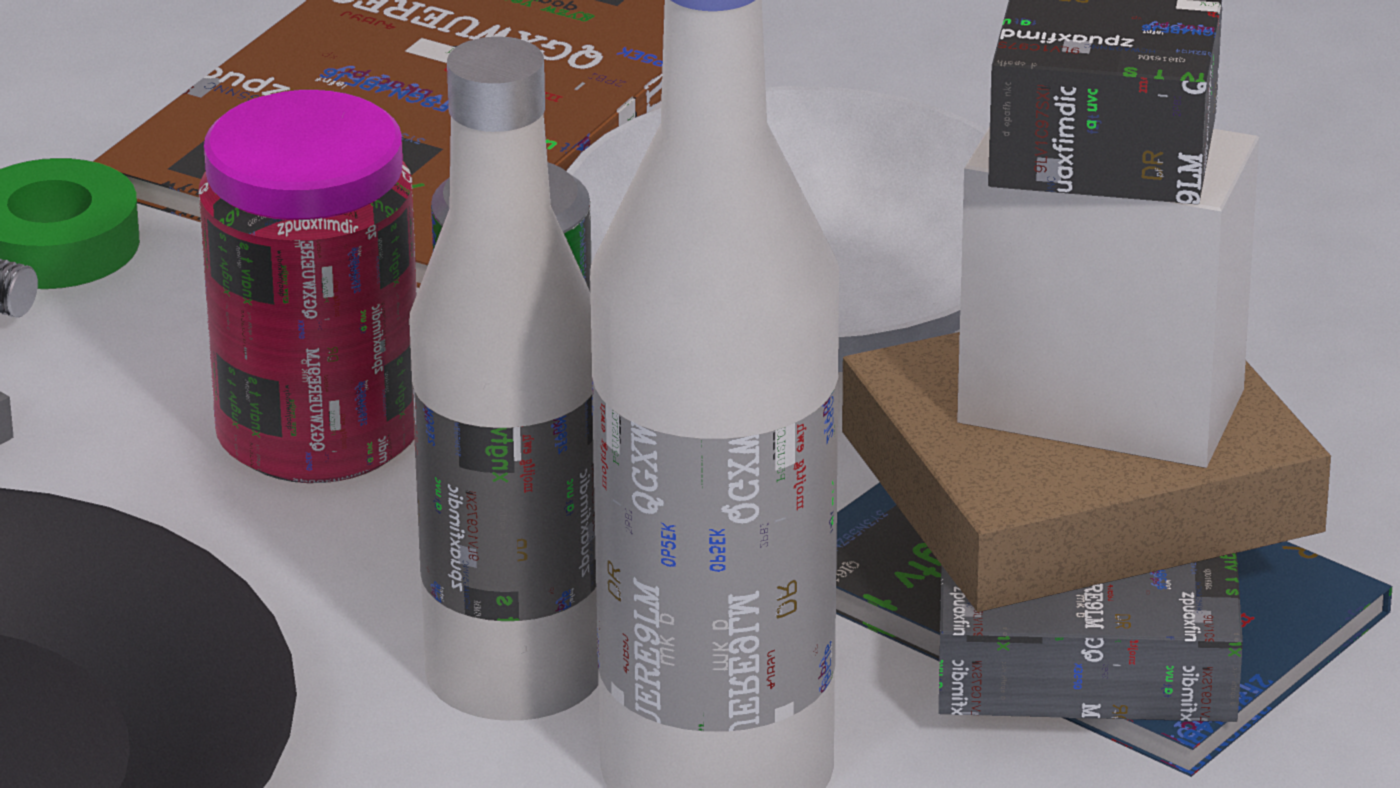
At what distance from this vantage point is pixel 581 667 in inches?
65.16

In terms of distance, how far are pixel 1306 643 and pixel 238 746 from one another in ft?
1.163

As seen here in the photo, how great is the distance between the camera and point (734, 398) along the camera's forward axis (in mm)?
1514

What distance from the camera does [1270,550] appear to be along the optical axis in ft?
5.620

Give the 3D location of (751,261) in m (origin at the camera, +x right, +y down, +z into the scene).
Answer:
(0.015, -0.040, 1.500)

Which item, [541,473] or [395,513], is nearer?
[541,473]

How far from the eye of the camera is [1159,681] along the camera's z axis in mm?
1622

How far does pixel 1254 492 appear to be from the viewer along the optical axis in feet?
5.386

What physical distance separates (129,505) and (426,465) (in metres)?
0.184

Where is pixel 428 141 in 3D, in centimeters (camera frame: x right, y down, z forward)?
(-10.5, -9.8, 195.1)

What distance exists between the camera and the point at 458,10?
2041 millimetres

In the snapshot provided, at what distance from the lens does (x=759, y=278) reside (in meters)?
1.502

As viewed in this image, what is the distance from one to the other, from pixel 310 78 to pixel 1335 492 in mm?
470

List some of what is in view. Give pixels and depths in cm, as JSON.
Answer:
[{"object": "box", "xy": [1105, 97], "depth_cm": 157.1}]

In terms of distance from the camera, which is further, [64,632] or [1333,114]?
[1333,114]

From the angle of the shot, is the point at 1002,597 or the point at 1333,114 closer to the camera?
the point at 1002,597

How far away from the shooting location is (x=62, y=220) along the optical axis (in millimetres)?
1924

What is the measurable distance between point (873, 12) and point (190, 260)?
327 mm
